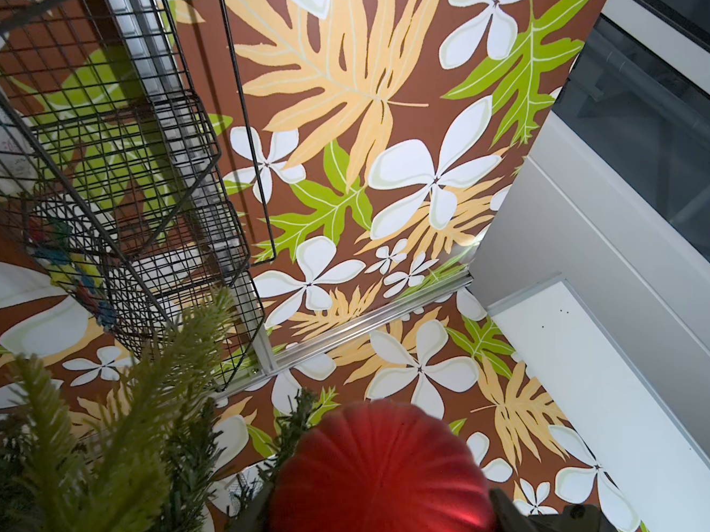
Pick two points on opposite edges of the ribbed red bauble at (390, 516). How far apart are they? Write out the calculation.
Physical span ≈ 4.8 cm
Edges: (269, 516), (495, 516)
Span in pixels = 495 - 269 = 226 px
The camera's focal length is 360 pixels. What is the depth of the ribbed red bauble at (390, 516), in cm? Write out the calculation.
Depth = focal length · physical span / span in pixels = 360 · 4.8 / 226 = 7.6 cm
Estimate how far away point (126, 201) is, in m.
0.369
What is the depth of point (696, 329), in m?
1.592
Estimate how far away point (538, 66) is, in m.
0.504
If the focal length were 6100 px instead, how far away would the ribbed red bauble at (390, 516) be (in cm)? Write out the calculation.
Depth = focal length · physical span / span in pixels = 6100 · 4.8 / 226 = 129.6 cm
